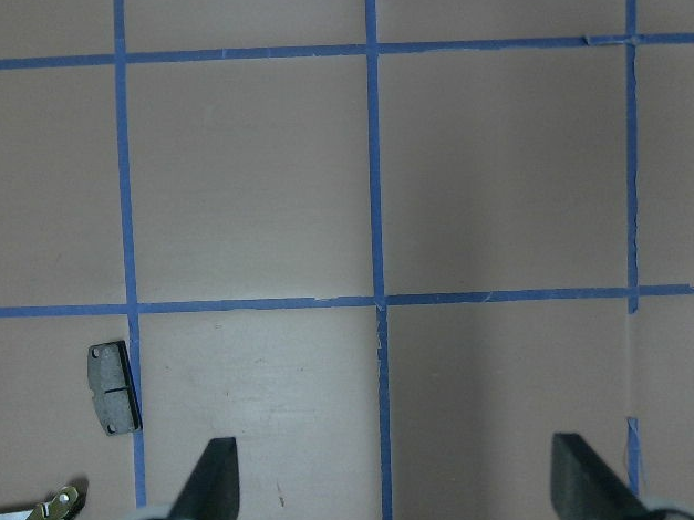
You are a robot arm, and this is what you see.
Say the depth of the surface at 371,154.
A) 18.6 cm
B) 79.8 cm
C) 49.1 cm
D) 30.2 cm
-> C
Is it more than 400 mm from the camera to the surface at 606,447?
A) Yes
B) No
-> A
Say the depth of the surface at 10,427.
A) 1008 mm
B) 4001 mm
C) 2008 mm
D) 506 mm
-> D
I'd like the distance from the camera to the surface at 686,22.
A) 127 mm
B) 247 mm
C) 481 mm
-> C
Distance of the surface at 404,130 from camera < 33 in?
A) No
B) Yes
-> B
